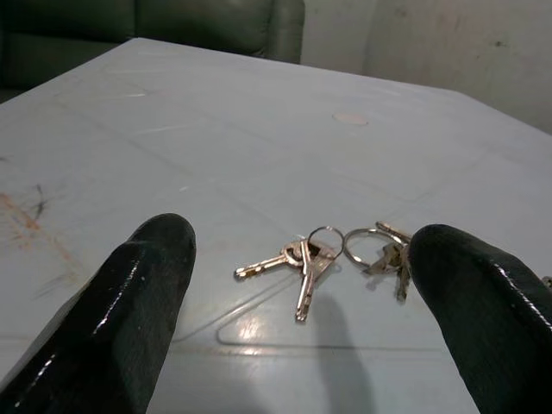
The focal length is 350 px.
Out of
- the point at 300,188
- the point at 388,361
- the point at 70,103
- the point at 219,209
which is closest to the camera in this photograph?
the point at 388,361

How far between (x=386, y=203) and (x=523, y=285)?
0.221 meters

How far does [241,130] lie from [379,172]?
15.1cm

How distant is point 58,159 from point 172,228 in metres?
0.225

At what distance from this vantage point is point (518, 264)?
7.2 centimetres

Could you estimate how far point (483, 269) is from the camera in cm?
7.3

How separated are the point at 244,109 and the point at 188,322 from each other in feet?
1.099

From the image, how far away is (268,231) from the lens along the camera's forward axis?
224 millimetres

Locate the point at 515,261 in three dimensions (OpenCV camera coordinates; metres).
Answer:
(0.050, 0.011, 0.073)

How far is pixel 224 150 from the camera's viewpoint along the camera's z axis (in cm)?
32.4

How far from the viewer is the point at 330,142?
1.277 feet

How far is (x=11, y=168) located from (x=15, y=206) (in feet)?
0.167

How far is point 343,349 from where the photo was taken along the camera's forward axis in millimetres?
159

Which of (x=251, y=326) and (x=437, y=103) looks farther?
(x=437, y=103)

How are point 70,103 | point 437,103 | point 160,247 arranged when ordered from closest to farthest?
point 160,247 < point 70,103 < point 437,103

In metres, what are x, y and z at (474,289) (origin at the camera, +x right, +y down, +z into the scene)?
(0.042, 0.017, 0.074)

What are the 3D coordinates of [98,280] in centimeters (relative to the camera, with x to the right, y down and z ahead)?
(-3.4, 1.4, 6.5)

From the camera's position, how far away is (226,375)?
0.140m

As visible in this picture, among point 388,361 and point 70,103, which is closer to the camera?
point 388,361

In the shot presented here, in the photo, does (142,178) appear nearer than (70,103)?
Yes

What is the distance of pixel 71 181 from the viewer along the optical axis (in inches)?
9.43

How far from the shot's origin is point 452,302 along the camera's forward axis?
0.082 meters

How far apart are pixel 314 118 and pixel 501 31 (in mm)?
769
